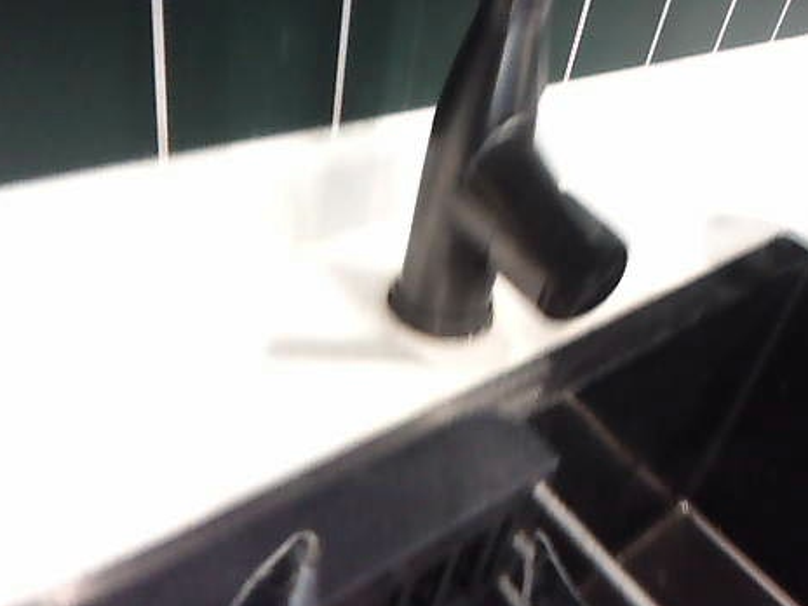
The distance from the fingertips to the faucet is 19.6 cm.
